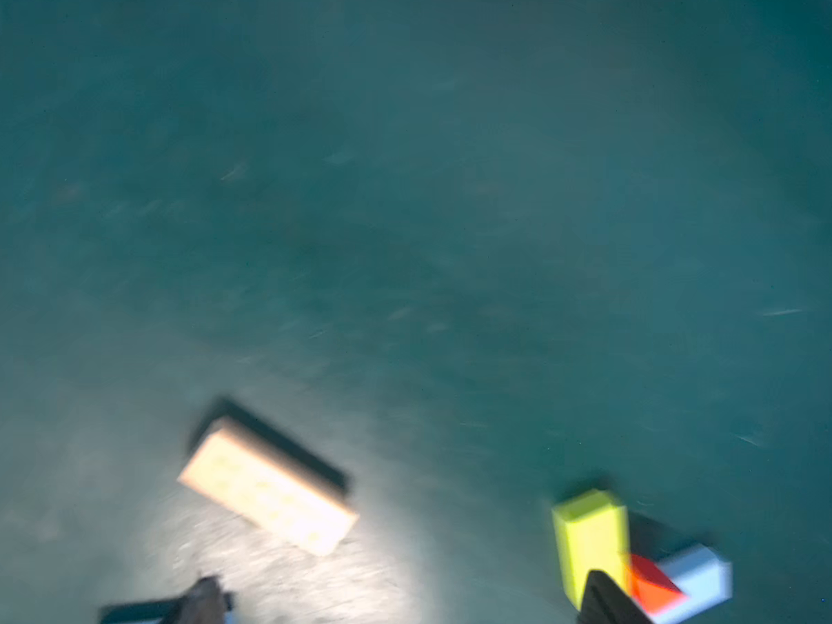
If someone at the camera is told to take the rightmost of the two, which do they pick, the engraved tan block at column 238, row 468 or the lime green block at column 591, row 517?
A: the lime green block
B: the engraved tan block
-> A
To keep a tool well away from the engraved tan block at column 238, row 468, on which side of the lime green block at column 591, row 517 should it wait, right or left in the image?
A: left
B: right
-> B
